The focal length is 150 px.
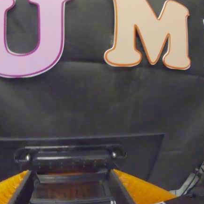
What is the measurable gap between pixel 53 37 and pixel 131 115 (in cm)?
35.4

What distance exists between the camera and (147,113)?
0.501 m

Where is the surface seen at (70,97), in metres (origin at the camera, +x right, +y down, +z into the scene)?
(-0.090, -0.014, 0.435)

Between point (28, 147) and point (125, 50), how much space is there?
13.82 inches

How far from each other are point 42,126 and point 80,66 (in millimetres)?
243

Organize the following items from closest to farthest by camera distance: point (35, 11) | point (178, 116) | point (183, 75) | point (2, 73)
point (35, 11)
point (2, 73)
point (183, 75)
point (178, 116)

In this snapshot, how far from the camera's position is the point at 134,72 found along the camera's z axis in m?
0.437

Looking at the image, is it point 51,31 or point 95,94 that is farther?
point 95,94

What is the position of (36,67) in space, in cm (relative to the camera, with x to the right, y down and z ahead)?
(-17.4, -11.1, 38.3)

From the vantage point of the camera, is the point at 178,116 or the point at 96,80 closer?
the point at 96,80

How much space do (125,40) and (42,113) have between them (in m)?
0.340

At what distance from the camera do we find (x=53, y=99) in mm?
430

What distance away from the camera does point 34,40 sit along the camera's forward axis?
13.96 inches

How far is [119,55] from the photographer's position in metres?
0.398

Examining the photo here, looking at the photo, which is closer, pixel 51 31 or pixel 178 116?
pixel 51 31

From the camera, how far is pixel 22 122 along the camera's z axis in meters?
0.439

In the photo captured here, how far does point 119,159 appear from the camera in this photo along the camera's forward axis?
0.265m

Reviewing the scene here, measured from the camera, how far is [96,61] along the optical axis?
403 mm

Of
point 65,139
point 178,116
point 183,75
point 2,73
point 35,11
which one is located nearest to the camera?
point 65,139

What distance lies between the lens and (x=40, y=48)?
364mm

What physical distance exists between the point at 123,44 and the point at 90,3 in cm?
16.2

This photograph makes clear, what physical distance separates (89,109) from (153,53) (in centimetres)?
26.9

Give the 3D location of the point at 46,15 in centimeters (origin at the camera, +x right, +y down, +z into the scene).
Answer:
(-13.1, -26.6, 32.6)
